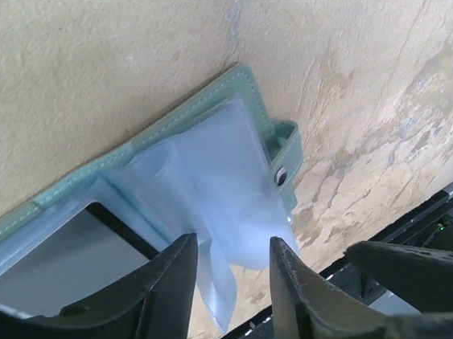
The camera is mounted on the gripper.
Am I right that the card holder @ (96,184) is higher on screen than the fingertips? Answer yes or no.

Yes

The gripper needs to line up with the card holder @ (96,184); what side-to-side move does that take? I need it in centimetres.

Left: 5 cm

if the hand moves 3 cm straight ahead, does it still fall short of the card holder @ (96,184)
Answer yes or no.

No

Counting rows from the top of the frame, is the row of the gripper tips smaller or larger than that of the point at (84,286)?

Smaller

